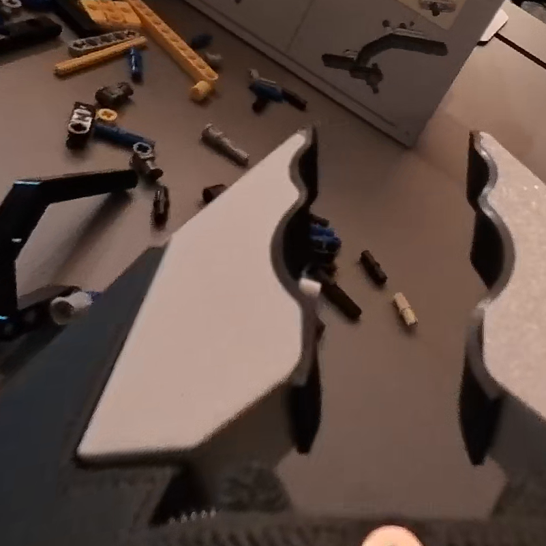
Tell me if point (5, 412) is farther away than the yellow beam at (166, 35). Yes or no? No.
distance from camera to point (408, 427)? 19.7 cm.
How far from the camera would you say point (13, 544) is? 6.7 cm.
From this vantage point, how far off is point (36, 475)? 7.2 cm.
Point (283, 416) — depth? 7.5 cm.
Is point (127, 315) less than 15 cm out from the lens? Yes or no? Yes.
